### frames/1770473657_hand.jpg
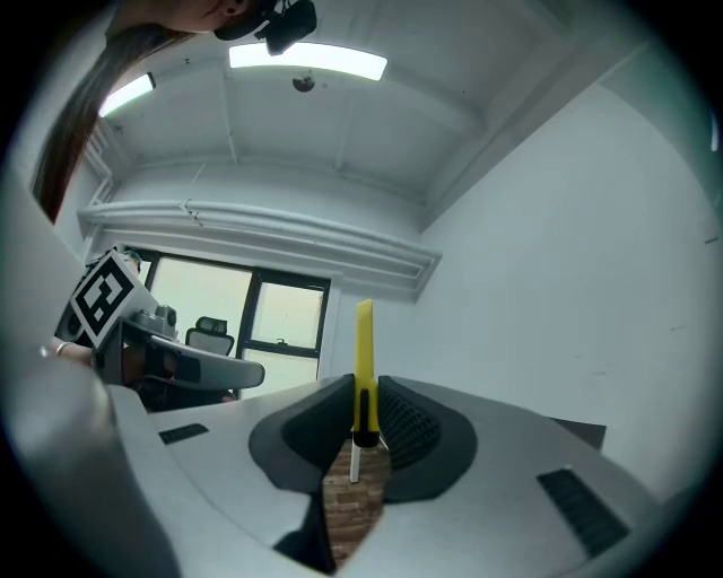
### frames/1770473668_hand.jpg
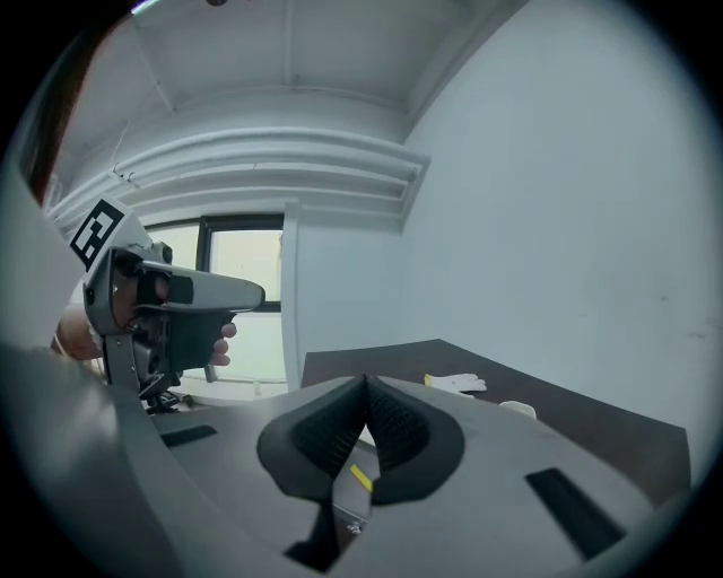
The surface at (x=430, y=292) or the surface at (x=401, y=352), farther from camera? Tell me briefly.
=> The surface at (x=430, y=292) is farther.
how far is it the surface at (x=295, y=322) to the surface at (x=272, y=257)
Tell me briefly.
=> approx 0.77m
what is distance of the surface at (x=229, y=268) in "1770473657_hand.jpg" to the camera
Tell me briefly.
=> That's 2.03m.
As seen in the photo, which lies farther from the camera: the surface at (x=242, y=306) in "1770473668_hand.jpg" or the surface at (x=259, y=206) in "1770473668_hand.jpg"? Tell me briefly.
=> My answer is the surface at (x=259, y=206) in "1770473668_hand.jpg".
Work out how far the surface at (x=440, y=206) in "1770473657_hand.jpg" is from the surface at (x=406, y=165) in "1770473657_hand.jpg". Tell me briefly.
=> 0.79m
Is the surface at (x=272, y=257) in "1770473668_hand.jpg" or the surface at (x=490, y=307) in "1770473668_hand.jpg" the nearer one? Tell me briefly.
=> The surface at (x=490, y=307) in "1770473668_hand.jpg" is closest.
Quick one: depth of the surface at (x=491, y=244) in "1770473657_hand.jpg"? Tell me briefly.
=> Approximately 1.18m.
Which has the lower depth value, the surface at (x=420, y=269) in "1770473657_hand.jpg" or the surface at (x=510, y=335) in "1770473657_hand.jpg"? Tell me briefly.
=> The surface at (x=510, y=335) in "1770473657_hand.jpg" sits closer.
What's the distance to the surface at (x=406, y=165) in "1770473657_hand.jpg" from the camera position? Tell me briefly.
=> Roughly 2.17m from the viewpoint.
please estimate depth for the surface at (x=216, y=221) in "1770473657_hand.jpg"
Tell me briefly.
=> Estimated at 1.51m.
